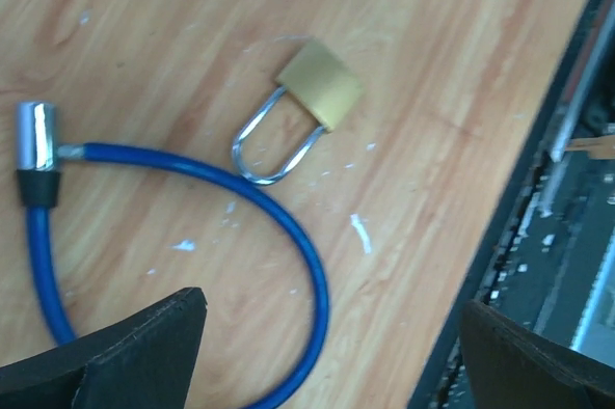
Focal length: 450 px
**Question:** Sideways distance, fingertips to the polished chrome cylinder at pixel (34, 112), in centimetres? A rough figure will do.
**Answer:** left 17

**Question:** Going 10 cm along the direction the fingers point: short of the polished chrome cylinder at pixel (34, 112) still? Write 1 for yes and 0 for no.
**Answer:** 1

